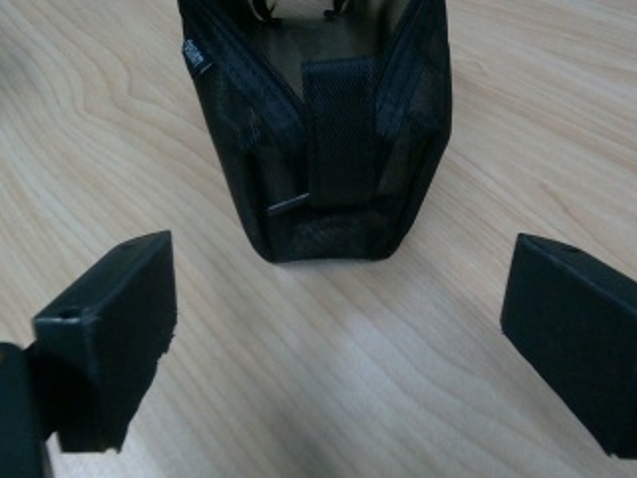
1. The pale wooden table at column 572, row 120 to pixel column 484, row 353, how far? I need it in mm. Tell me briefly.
Close to 148 mm.
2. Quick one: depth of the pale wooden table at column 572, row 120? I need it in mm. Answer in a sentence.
I'd say 230 mm.
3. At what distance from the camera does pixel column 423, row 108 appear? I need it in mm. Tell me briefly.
Roughly 134 mm.
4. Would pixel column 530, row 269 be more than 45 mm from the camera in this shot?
Yes.
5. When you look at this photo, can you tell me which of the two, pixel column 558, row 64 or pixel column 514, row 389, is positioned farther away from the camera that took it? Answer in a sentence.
Pixel column 558, row 64 is further.
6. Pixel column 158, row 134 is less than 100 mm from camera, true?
No.
